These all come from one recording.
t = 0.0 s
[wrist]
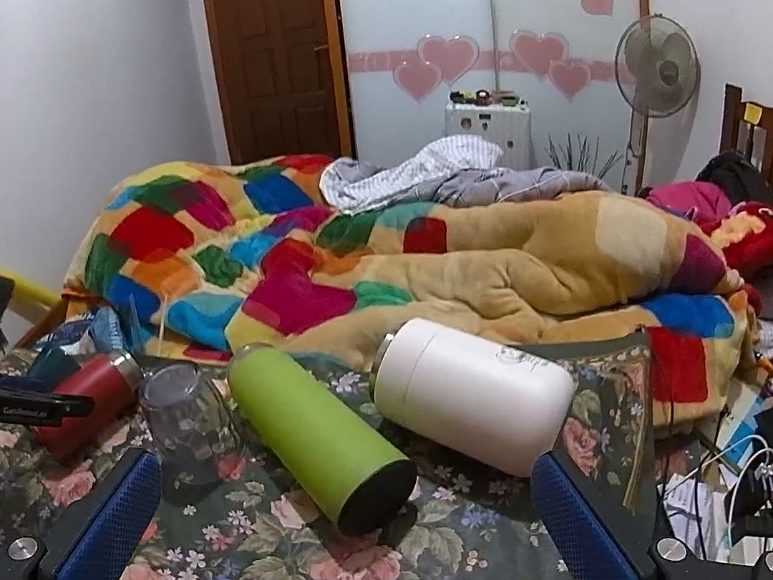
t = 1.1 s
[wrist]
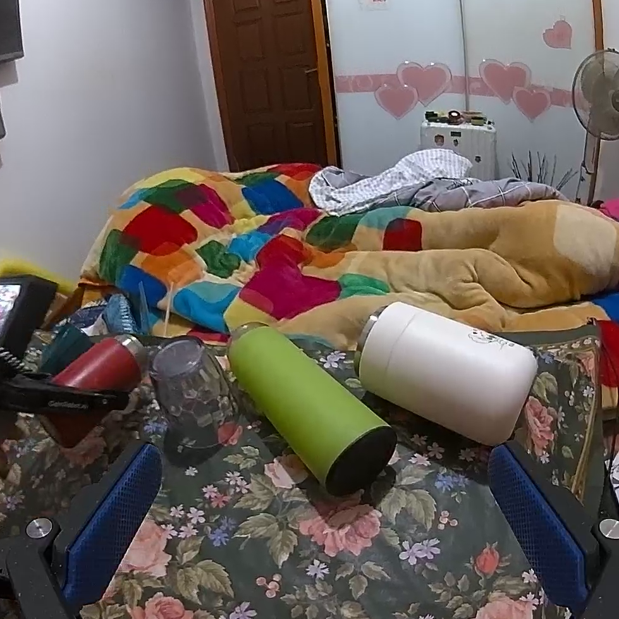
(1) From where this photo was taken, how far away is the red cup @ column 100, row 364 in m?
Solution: It's about 0.326 m away.
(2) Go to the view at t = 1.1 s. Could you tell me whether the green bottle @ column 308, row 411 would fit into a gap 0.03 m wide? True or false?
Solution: false
